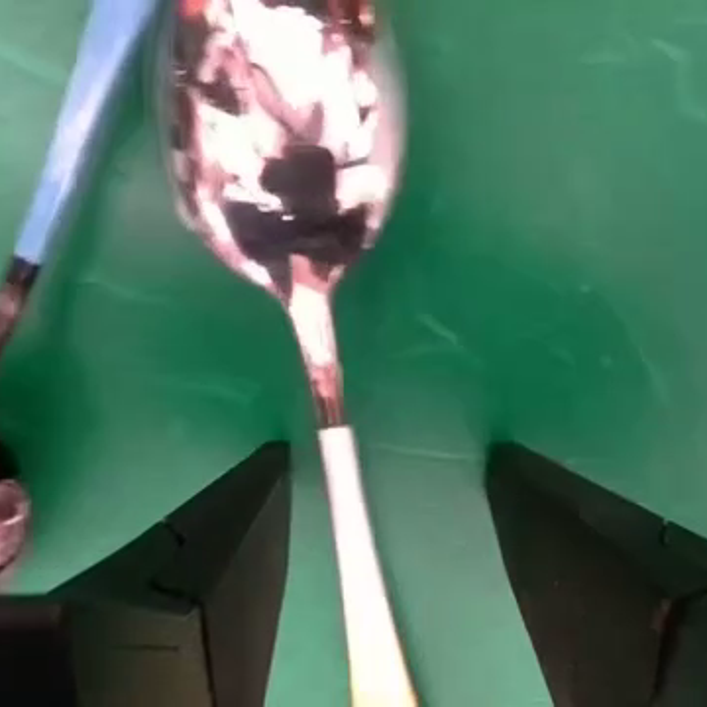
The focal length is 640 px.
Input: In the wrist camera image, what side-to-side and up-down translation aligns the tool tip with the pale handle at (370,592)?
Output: Left: 0.004 m and down: 0.019 m
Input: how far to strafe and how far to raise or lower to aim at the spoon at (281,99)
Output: Left: 0.017 m and up: 0.059 m
